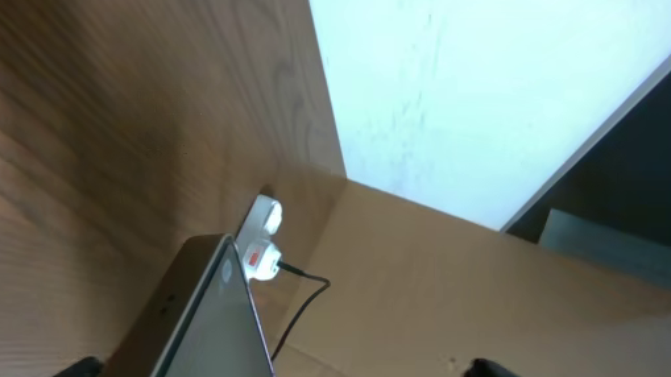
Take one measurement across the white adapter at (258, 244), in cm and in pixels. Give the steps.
Actual size: about 11.4 cm
Opposite edges: (257, 278), (260, 195)
Size in the image = sqrt((260 - 257)^2 + (278 - 195)^2) = 83 px
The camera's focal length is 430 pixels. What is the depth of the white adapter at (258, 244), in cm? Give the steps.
Distance from the camera = focal length * actual size / size in the image = 430 * 11.4 / 83 = 59.1 cm
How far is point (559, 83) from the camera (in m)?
0.46
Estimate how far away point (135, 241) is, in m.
0.38
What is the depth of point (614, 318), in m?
0.81
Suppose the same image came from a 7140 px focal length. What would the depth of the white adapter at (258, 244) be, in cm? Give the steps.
Distance from the camera = focal length * actual size / size in the image = 7140 * 11.4 / 83 = 980.7 cm
